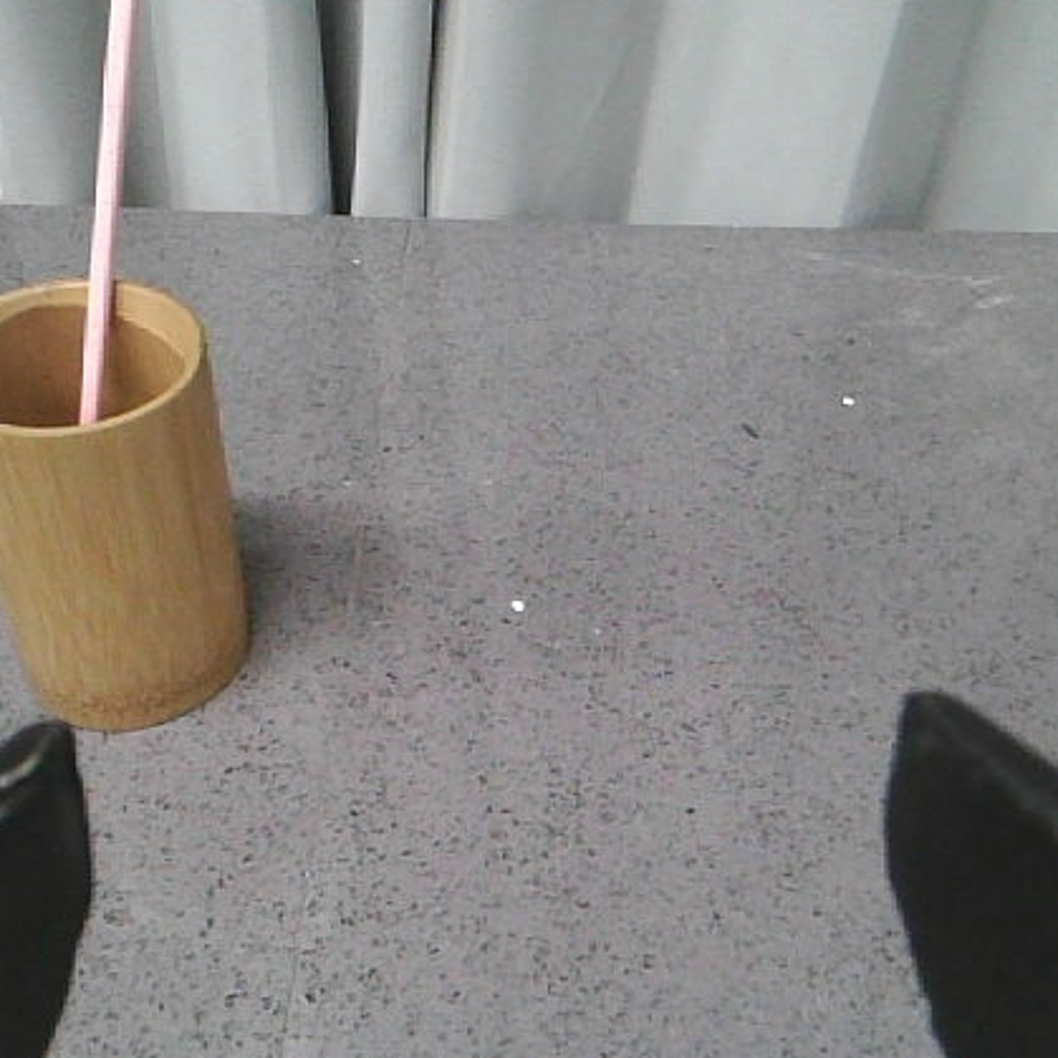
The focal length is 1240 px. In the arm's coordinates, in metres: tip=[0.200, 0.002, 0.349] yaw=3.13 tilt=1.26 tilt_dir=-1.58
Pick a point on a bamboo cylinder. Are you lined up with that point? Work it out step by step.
Bamboo cylinder: at (102, 521)
Going straight down, the gripper lands: below the picture
Error right in the picture ≈ -0.115 m
Error up in the picture ≈ 0.197 m
Picture right, in the arm's axes = (cos(yaw), sin(yaw)) = (cos(3.13), sin(3.13)) = (-1.000, 0.012)
Picture up, in the arm's axes = (-sin(yaw), cos(yaw)) = (-0.012, -1.000)
Move = error right × picture right + error up × picture up = -0.115 × (-1.000, 0.012) + 0.197 × (-0.012, -1.000) = (0.113, -0.198) m
New position = tip + move = (0.200, 0.002) + (0.113, -0.198) = (0.313, -0.196) m
Distance to move = √(0.113² + (-0.198)²) = 0.228 m
Lined up (within 0.02 m)? 0.228 ≥ 0.02, so no
